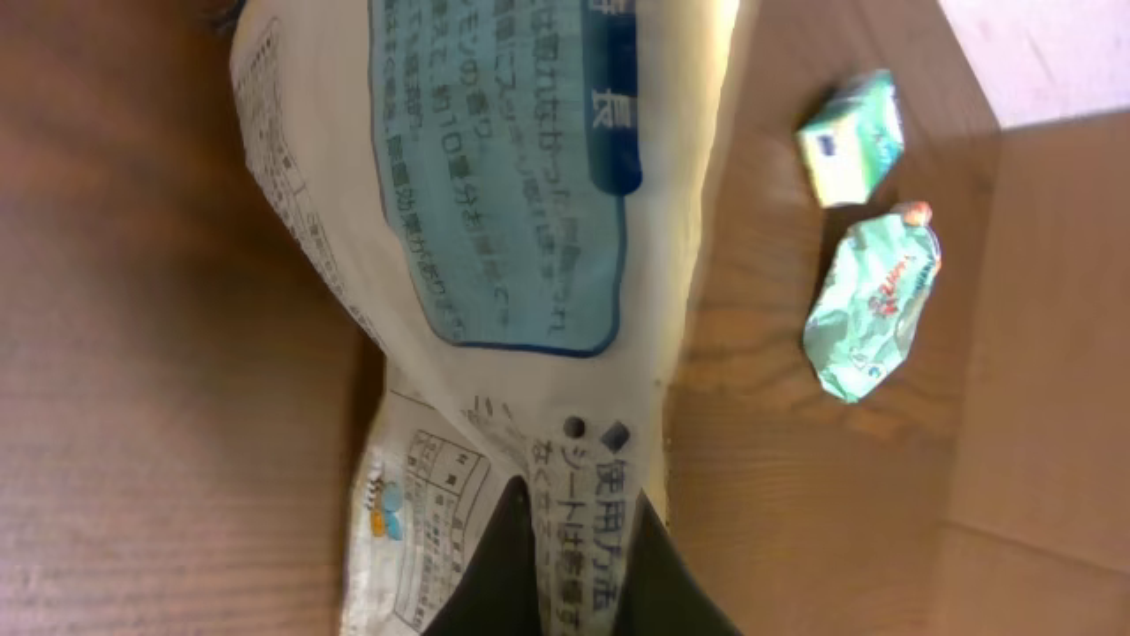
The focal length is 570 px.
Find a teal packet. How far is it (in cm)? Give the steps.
Position in the image: (860, 325)
Endpoints: (834, 394), (913, 203)
Size in pixels = √((913 − 834)² + (394 − 203)²) = 207 px
True size ≈ 12.4 cm
Distance = focal length × true size ÷ size in pixels = 570 × 12.4 ÷ 207 = 34.1 cm
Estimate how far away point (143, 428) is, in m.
0.135
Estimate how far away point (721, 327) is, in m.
0.290
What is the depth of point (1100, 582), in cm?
54.8
